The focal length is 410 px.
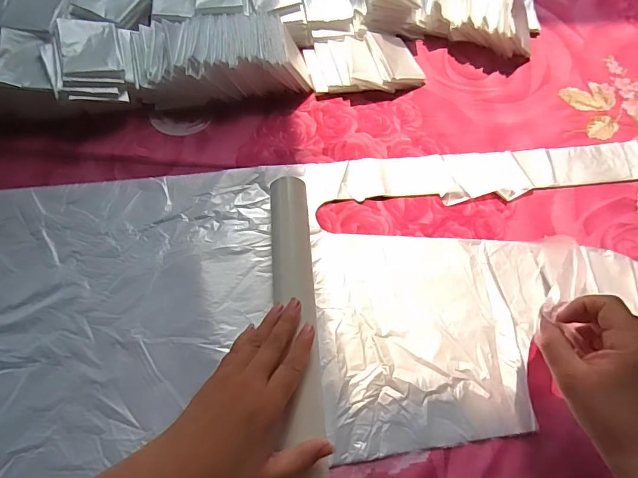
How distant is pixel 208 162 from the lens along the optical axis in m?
0.47

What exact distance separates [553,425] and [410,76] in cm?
42.5

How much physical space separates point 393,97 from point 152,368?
428mm

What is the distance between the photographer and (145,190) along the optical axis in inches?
17.28

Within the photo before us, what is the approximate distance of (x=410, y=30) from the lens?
580 millimetres

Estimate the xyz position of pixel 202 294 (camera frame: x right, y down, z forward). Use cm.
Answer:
(-11.4, 5.4, 39.6)

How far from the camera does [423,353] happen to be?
1.283 feet

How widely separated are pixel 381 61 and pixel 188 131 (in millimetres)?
264

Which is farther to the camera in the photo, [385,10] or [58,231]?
[385,10]

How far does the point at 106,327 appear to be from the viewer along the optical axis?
377 mm

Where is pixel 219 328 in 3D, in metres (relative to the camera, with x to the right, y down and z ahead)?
(-0.095, 0.084, 0.384)

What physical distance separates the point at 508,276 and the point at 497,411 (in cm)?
13.5

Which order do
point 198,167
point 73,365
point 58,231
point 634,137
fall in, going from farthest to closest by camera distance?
point 634,137 → point 198,167 → point 58,231 → point 73,365

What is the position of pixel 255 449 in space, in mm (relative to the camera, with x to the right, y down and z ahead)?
(-44, 145, 281)

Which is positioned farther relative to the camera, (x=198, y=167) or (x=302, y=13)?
(x=302, y=13)

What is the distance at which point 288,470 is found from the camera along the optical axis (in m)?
0.28

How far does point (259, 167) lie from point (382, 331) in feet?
0.74

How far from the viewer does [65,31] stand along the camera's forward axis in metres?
0.46

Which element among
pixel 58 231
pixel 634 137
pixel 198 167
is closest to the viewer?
pixel 58 231

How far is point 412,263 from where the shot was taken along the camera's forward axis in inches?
16.91

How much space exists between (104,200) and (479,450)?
0.44 metres

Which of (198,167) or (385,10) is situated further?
(385,10)

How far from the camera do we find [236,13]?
49.9 cm
